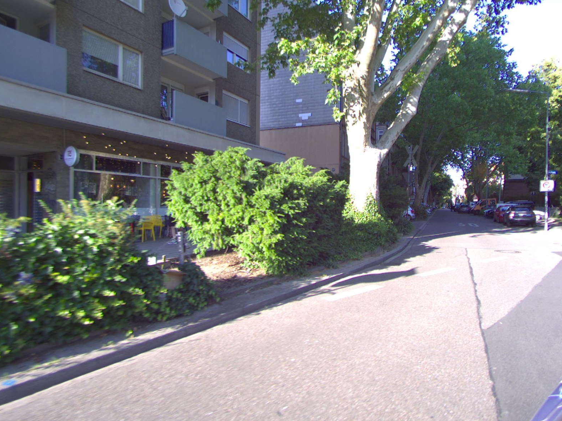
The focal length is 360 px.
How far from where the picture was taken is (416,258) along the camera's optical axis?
982 cm

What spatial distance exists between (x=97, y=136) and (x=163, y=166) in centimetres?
283

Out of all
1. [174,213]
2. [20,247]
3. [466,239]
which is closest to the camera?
[20,247]

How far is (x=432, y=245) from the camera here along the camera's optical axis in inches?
499

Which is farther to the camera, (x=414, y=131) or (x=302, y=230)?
(x=414, y=131)

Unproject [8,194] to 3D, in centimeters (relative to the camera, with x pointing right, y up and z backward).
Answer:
(-912, 51, -1204)

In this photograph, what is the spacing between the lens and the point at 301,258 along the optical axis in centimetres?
679

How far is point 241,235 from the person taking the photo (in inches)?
256

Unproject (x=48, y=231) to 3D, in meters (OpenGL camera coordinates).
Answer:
(-2.39, -0.21, -3.70)

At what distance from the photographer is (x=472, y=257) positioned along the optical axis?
32.0ft

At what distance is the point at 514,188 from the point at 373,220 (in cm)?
7900

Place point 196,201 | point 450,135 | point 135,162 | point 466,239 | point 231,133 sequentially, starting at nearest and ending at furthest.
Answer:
point 196,201, point 135,162, point 466,239, point 231,133, point 450,135

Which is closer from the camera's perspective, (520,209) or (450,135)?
(520,209)

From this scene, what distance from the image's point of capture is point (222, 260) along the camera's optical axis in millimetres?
8037

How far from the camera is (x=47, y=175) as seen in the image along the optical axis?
35.8 feet

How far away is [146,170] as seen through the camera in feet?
45.3

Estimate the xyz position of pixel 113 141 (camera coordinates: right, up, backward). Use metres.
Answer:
(-5.73, 2.29, -12.24)

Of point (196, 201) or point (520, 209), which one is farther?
point (520, 209)

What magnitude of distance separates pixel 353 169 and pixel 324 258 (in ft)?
16.1

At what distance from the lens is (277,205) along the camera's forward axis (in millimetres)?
6465

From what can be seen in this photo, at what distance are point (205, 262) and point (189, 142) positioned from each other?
21.8 feet

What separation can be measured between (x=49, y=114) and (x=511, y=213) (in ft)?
89.2

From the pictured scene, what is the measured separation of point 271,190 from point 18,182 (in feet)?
34.9
